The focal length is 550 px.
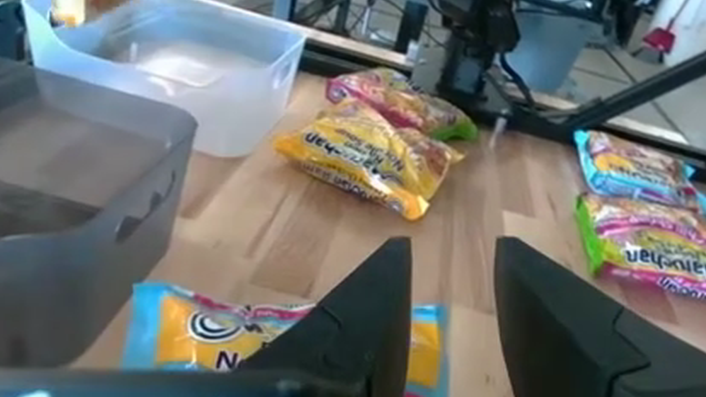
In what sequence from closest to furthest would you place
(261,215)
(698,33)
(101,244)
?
(101,244) < (261,215) < (698,33)

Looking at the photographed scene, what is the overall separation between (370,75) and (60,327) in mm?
421

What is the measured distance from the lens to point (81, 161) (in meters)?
0.412

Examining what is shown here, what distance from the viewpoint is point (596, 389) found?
62 millimetres

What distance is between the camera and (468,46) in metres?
0.625

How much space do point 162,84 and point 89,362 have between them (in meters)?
0.224

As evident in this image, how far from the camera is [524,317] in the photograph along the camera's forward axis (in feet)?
0.282

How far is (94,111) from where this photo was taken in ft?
1.149

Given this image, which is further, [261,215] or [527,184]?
[527,184]

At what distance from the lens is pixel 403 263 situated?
0.092 metres

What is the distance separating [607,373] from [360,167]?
0.381m

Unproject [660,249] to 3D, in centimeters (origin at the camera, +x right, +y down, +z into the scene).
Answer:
(24.7, 4.2, 42.3)

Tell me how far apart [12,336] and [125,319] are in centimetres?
5.6

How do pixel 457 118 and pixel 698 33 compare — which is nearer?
pixel 457 118

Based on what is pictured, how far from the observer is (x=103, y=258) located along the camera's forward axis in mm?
258

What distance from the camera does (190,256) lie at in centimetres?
35.3

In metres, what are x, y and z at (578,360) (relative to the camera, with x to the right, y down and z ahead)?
(0.028, 0.020, 0.067)

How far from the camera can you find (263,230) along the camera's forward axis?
39.0 cm

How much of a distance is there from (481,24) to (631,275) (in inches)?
12.58

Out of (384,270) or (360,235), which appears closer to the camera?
(384,270)

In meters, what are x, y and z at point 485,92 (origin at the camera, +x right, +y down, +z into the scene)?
(0.164, -0.131, 0.665)

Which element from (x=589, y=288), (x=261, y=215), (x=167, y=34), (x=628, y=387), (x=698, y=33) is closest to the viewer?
(x=628, y=387)

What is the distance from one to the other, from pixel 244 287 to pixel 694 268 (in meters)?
0.341
